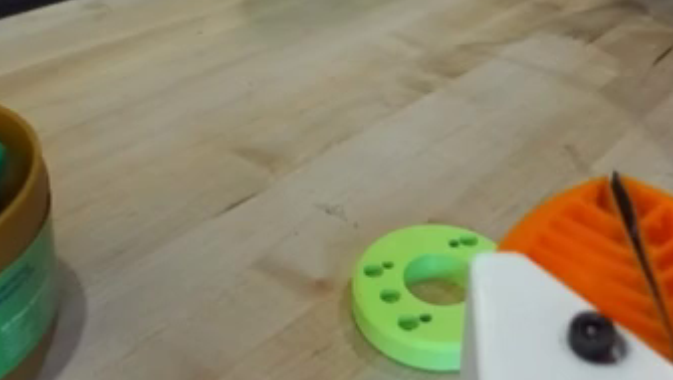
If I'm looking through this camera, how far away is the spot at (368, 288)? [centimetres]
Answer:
35.5 centimetres.
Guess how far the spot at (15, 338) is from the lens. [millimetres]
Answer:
313 millimetres.
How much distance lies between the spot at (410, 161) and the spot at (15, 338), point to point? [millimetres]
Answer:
239 millimetres.
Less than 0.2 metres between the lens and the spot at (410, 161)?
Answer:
No.
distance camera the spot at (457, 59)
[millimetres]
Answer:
559 millimetres.
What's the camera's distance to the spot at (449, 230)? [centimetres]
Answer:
38.5 centimetres.
